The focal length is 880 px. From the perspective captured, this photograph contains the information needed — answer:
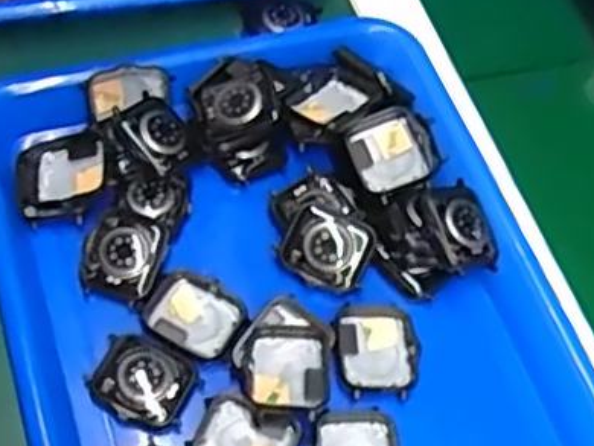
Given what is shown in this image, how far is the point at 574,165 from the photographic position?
1.07 m

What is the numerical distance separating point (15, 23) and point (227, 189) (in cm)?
14.9

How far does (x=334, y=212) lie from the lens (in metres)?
0.43

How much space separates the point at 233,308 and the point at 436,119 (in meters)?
0.15

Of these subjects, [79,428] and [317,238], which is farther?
[317,238]

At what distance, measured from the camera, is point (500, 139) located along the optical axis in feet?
3.53

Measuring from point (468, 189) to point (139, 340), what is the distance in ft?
0.58

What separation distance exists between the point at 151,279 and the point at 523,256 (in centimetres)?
17.7

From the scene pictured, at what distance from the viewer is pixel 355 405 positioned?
40.0 centimetres

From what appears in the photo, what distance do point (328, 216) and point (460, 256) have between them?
2.57 inches

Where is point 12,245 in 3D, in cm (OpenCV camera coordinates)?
(-14.0, 1.1, 42.8)

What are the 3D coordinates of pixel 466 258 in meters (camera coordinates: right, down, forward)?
(0.080, 0.017, 0.427)

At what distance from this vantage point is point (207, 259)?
0.43 m

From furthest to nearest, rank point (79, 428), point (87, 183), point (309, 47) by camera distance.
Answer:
point (309, 47), point (87, 183), point (79, 428)

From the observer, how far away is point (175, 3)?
497 millimetres

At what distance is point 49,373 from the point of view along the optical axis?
1.279 ft

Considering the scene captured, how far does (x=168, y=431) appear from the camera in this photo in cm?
38.3

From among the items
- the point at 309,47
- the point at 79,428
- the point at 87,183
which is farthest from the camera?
the point at 309,47

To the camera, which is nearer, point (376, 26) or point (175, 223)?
point (175, 223)

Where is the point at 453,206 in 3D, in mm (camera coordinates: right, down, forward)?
(74, -7, 429)

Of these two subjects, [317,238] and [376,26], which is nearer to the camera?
[317,238]

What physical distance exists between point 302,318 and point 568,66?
27.81 inches

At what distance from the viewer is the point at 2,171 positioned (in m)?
0.44
